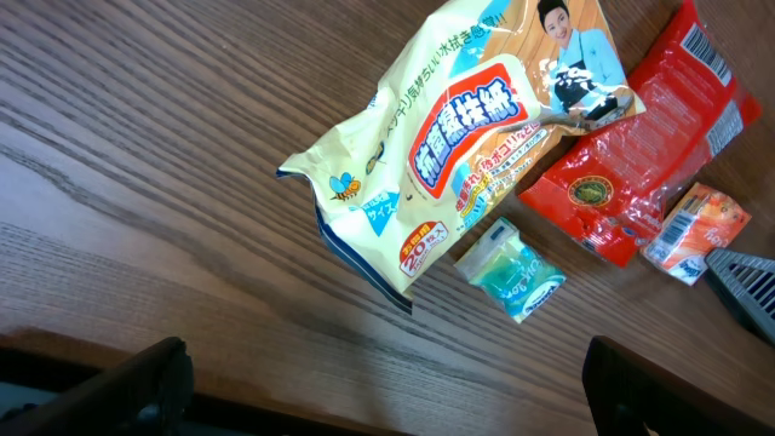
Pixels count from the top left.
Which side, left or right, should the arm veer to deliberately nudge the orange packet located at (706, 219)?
Right.
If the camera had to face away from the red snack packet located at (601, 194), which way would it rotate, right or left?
Left.
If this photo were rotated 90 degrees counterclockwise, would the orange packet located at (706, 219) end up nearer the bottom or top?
Top.
